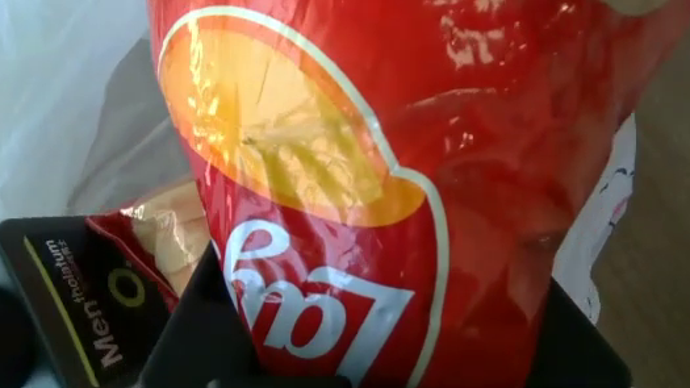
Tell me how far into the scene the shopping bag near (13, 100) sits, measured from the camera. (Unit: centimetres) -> 18.0 cm
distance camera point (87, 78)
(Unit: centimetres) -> 18.6 cm
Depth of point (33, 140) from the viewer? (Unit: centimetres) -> 18.2 cm
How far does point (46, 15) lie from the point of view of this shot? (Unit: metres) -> 0.180 m
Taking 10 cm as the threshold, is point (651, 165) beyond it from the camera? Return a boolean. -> True
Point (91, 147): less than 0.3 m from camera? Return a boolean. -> True
